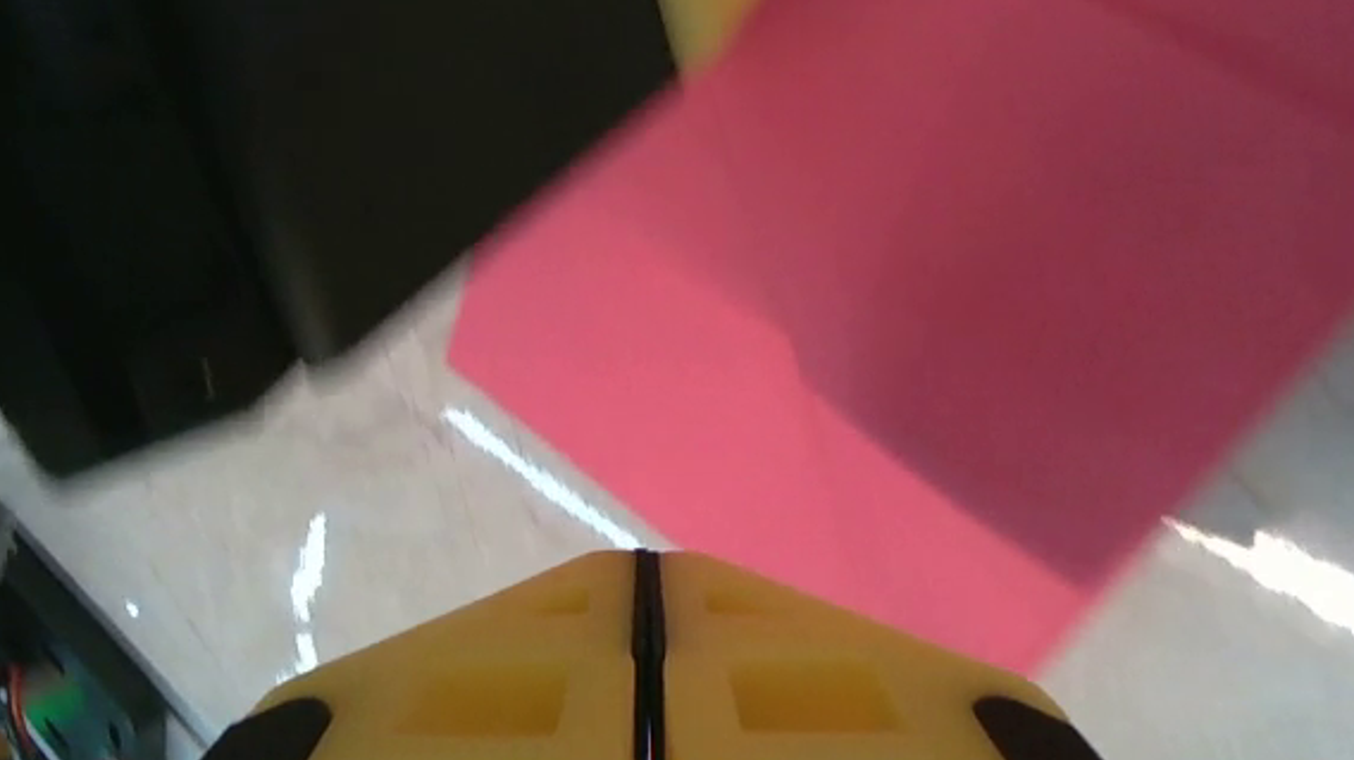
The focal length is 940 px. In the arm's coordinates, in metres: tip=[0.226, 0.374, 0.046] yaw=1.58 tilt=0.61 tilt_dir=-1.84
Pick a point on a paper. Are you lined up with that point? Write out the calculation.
Paper: at (1028, 220)
Going straight down, the gripper lands at: (799, 450)
Gap right in the picture ~ 0.024 m
Gap up in the picture ~ 0.035 m
Picture right, in the arm's axes = (cos(yaw), sin(yaw)) = (cos(1.58), sin(1.58)) = (-0.009, 1.000)
Picture up, in the arm's axes = (-sin(yaw), cos(yaw)) = (-1.000, -0.009)
Move = gap right * picture right + gap up * picture up = 0.024 * (-0.009, 1.000) + 0.035 * (-1.000, -0.009) = (-0.035, 0.024) m
Goal = tip + move = (0.226, 0.374) + (-0.035, 0.024) = (0.191, 0.398) m
Distance to move = sqrt((-0.035)**2 + 0.024**2) = 0.042 m
Lined up (within 0.02 m)? 0.042 >= 0.02, so no
